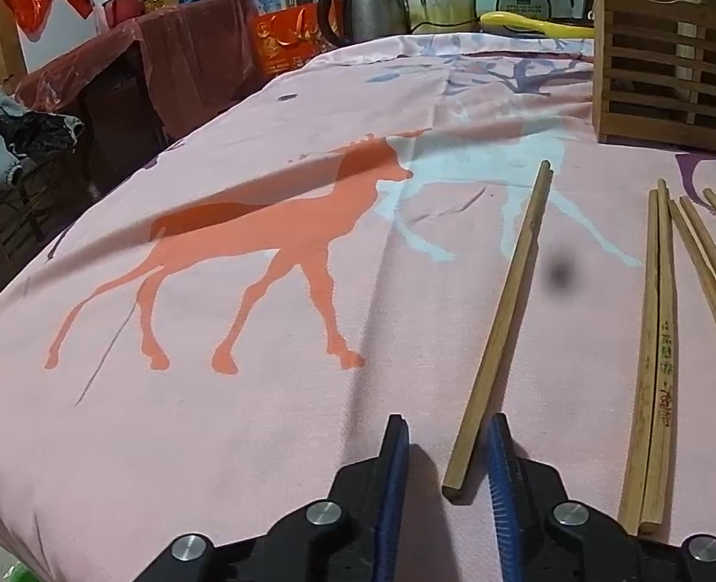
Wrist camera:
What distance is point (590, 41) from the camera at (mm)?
543 mm
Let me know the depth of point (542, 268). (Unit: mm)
176 mm
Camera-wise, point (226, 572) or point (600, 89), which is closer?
point (226, 572)
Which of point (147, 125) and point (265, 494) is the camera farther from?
point (147, 125)
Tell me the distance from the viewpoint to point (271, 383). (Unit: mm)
155 mm
